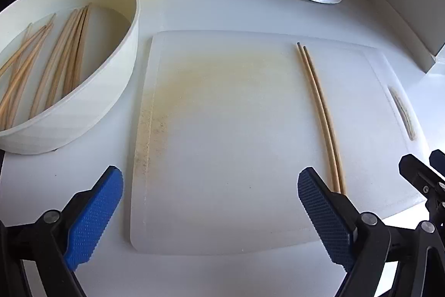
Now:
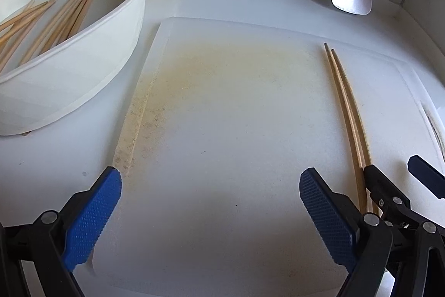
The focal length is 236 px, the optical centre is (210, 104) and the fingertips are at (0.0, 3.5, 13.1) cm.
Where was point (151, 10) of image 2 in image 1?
[142, 26]
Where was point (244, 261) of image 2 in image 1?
[248, 230]
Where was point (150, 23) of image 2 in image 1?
[143, 38]
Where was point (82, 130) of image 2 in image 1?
[103, 141]
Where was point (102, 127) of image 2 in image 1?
[119, 136]
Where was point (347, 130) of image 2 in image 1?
[318, 121]
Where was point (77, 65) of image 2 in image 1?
[96, 93]
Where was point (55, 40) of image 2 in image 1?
[64, 65]
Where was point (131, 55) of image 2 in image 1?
[132, 72]
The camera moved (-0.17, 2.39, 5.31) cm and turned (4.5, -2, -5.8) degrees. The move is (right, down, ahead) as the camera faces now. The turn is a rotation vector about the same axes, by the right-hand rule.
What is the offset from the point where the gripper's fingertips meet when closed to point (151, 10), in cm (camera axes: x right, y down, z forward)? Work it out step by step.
Match in image 1: (142, 26)
Lens distortion: large, but it has little effect on this depth
Corrected for the turn = (142, 26) rotated by (-4.5, 2, 5.8) degrees = (159, 41)
Shift in y = 41 - 10 = 31 px
Pixels from centre = 41 - 104 = -63 px
Depth = (focal length * move down - pixels from centre * move ahead) / shift = (236 * 2.39 - (-63) * 5.31) / 31 = (564.04 - (-334.53)) / 31 = 898.57 / 31 = 29.0 cm
Right of the camera: about -7.9 cm
Down from the camera: about -12.5 cm
From the fingertips = (right, down, depth) - fingertips = (-7.9, -12.5, 29.0) - (0.0, 3.5, 13.1) = (-7.9, -16.0, 15.9) cm
Would closing now pinch that exact spot? no
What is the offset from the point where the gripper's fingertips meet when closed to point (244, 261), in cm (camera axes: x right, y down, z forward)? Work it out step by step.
Match in image 1: (248, 230)
Lens distortion: too large to triangulate
Estimated depth: about 11.9 cm
Right of the camera: about 2.0 cm
Down from the camera: about 9.5 cm
From the fingertips = (right, down, depth) - fingertips = (2.0, 9.5, 11.9) - (0.0, 3.5, 13.1) = (2.0, 6.0, -1.2) cm
Would closing now pinch that exact spot? no
